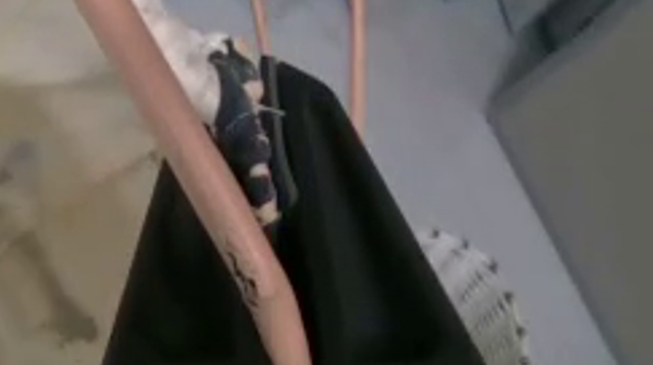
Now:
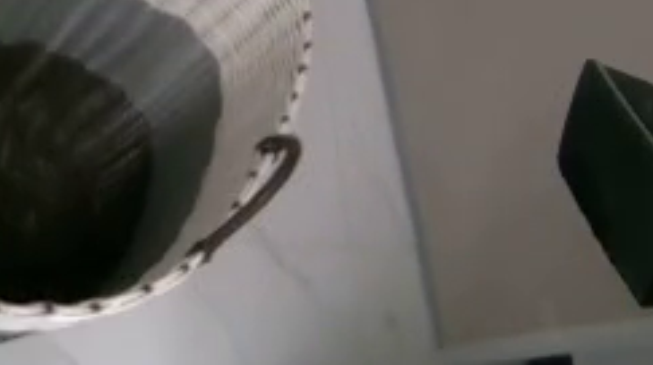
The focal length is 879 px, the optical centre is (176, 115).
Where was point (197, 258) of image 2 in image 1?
out of view
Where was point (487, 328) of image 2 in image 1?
out of view
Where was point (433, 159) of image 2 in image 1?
[652, 347]
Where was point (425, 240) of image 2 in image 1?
out of view
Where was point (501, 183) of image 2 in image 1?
out of view
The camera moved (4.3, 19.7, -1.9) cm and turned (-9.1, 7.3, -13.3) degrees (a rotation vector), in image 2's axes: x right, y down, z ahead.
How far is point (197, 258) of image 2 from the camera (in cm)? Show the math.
In image 1: out of view, so can't triangulate
Estimated depth ≈ 73.0 cm
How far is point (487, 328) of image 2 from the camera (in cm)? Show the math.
In image 1: out of view, so can't triangulate
Estimated depth ≈ 136.2 cm
